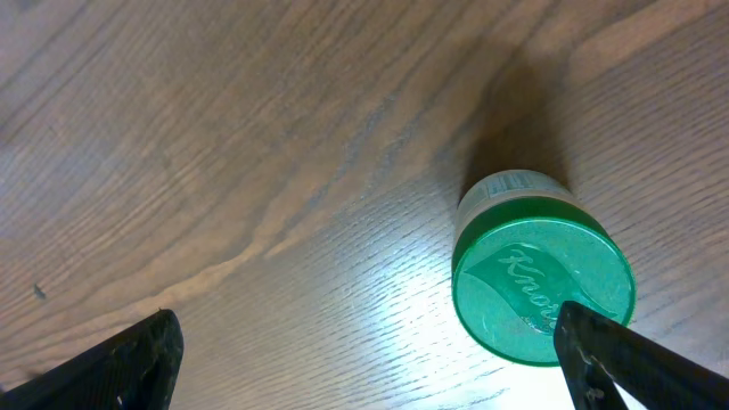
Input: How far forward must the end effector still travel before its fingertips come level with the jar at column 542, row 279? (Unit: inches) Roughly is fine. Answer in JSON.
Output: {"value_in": 2}
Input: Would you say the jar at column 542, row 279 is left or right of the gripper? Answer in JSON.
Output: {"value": "right"}
